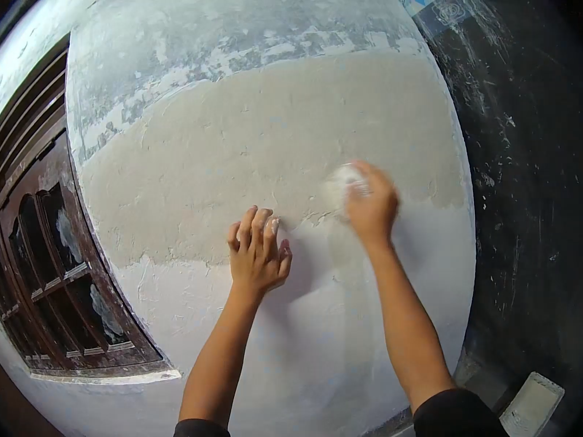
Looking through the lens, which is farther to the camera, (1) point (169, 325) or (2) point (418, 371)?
(1) point (169, 325)

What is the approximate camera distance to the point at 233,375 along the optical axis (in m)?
0.25

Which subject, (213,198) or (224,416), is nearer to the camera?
(224,416)

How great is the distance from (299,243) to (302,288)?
0.304 feet

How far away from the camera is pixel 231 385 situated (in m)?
0.24

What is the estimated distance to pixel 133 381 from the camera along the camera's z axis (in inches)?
14.56

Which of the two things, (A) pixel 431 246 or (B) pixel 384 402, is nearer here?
(A) pixel 431 246

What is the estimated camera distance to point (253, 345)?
1.385 ft

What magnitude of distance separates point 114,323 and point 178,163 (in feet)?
1.42

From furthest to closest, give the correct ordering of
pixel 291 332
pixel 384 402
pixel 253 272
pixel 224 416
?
pixel 384 402, pixel 291 332, pixel 253 272, pixel 224 416

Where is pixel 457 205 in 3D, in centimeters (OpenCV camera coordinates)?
(43.2, -3.6, 46.5)

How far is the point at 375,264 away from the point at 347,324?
0.22m

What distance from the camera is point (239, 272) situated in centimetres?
34.3

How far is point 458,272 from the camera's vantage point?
50.9cm

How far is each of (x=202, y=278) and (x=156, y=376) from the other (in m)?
0.36

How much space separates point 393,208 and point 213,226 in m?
0.29

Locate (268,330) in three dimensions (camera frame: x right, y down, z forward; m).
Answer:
(-0.048, 0.231, 0.421)

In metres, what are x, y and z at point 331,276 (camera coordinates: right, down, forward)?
(0.078, 0.112, 0.420)

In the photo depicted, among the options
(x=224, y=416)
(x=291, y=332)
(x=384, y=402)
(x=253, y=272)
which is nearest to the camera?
(x=224, y=416)

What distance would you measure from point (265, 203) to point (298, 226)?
0.234 ft

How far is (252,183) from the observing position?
366 mm

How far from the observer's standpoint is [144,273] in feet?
1.13

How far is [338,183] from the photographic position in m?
0.39
